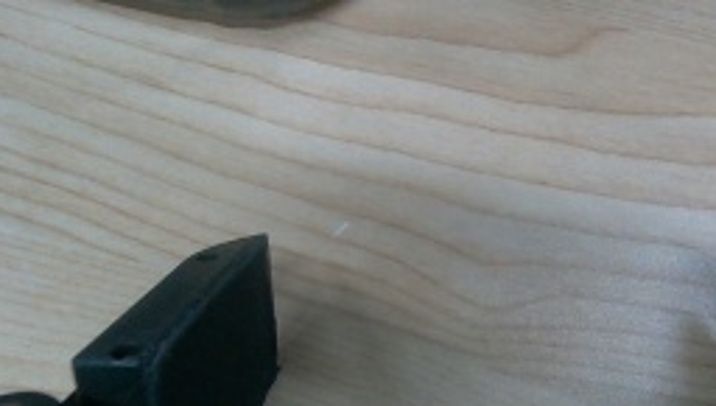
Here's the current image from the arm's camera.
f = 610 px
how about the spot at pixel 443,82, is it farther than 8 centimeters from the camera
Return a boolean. true
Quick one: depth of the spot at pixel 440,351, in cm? ~10 centimeters
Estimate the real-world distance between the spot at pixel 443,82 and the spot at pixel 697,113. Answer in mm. ~54 millimeters
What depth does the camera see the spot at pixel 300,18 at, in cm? ~15 centimeters
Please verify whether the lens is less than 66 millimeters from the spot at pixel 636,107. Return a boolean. false
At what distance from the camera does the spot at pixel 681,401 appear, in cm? ~9 centimeters
